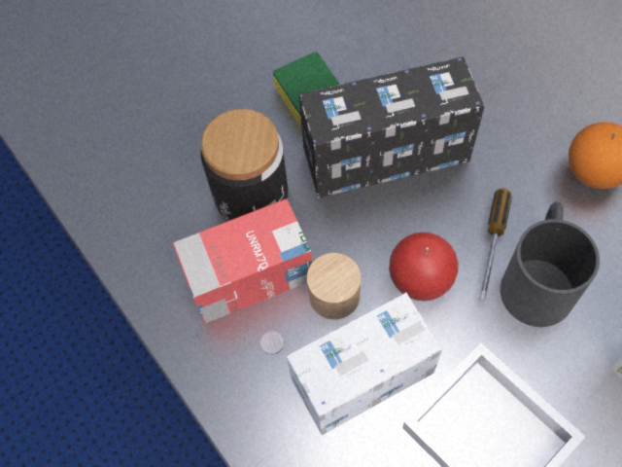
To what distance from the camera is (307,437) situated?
75.0cm

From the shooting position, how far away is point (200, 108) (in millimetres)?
921

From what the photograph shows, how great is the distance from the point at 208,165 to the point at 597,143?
1.282 ft

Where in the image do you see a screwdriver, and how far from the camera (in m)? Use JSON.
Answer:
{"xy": [496, 230], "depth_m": 0.820}

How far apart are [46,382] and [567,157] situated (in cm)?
111.3

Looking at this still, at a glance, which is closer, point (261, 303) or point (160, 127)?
point (261, 303)

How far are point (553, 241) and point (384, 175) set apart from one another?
0.621 ft

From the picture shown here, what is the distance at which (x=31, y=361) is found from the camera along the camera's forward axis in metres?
1.576

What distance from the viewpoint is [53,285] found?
164.6 cm

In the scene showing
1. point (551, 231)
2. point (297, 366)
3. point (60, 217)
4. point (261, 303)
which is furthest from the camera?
point (60, 217)

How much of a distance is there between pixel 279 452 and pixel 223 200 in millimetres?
253

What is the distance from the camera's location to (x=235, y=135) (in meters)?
0.771

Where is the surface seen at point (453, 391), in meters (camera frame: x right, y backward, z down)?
(0.136, -0.761, 0.150)

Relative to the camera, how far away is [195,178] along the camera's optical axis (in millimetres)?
880

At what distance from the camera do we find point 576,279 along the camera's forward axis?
783mm

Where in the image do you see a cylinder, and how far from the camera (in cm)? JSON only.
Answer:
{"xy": [333, 285], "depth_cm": 76.6}

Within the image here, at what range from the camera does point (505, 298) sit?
31.01 inches

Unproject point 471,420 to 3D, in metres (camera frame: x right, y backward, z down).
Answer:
(0.151, -0.748, 0.175)

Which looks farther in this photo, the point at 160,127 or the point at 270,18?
the point at 270,18
